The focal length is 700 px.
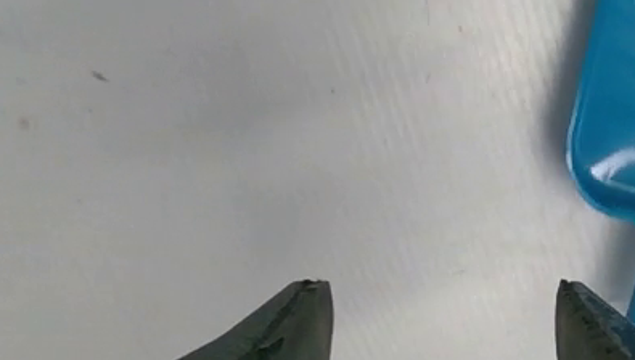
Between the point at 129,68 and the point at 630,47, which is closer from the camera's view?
the point at 630,47

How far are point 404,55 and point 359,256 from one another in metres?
0.084

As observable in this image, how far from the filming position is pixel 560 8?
26.1 centimetres

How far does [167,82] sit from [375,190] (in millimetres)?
90

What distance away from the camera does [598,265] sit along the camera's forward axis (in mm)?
281

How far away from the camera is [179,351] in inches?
12.25

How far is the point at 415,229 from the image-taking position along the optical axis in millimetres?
287

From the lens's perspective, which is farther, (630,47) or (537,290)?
(537,290)

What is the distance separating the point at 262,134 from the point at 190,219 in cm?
4.7

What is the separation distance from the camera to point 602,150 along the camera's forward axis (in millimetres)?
269

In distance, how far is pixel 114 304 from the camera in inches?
12.18

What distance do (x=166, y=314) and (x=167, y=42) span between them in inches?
4.39

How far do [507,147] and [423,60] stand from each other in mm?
48

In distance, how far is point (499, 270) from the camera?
0.940 feet

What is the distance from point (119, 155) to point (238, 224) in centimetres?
5.3

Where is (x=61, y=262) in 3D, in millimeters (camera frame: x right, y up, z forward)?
(-101, -35, 308)

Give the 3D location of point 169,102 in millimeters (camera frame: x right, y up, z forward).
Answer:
(-54, 29, 288)

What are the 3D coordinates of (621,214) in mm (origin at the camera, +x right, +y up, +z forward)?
(123, -14, 264)

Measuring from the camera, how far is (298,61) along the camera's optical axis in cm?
27.8

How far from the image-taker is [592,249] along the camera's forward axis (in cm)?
27.9
